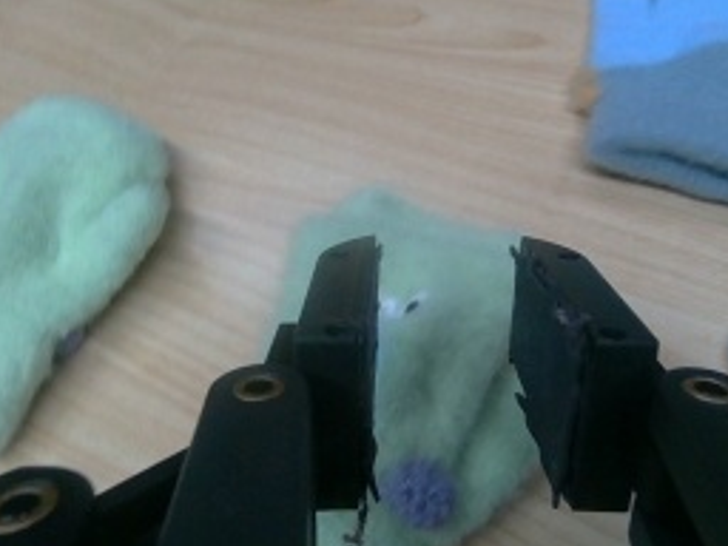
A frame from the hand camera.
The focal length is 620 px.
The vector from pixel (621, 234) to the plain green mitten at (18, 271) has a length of 0.177 m.
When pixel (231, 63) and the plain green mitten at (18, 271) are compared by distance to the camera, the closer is the plain green mitten at (18, 271).
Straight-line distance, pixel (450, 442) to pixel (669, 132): 0.114 m.
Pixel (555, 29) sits 0.231 m from the camera.
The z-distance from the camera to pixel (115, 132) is 0.196 m.
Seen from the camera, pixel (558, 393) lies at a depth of 0.075 m.
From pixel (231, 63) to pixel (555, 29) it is 0.127 m.
